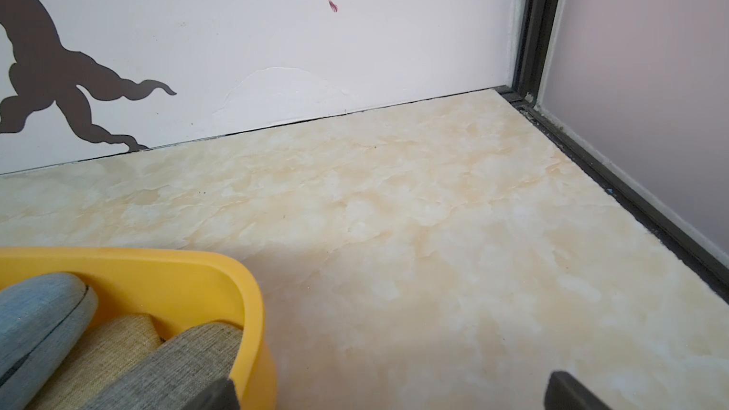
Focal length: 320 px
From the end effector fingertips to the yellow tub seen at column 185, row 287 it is 6.3 inches.
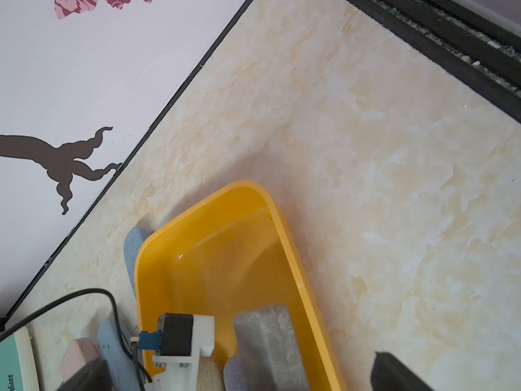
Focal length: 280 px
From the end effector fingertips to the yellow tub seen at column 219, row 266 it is 13.0 inches.
